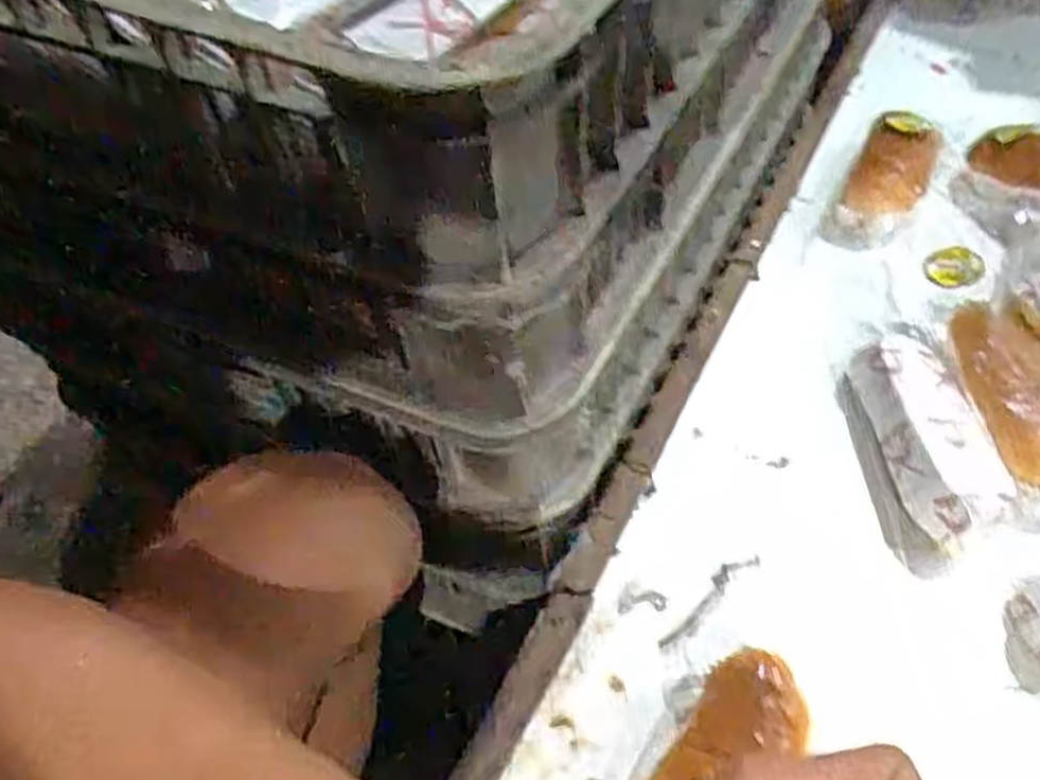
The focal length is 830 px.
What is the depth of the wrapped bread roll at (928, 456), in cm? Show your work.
Endpoints: (856, 349), (968, 555)
Real size ≈ 14.6 cm
Size in pixels = sqrt((968 - 856)^2 + (555 - 349)^2) = 234 px
Depth = focal length * real size / size in pixels = 830 * 14.6 / 234 = 51.8 cm
